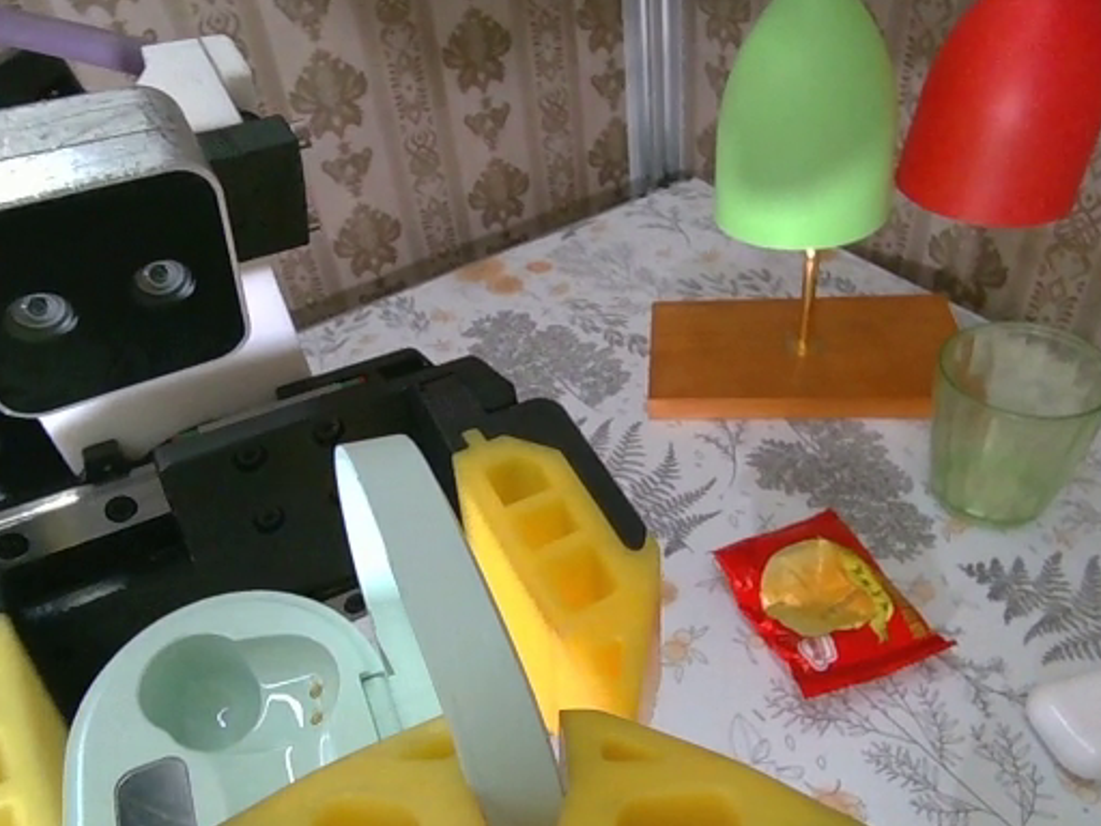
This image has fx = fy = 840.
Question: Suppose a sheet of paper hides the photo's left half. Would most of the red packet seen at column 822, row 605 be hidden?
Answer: no

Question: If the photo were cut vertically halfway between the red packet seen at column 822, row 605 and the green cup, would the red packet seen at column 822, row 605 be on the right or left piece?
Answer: left

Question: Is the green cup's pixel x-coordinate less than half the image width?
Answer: no

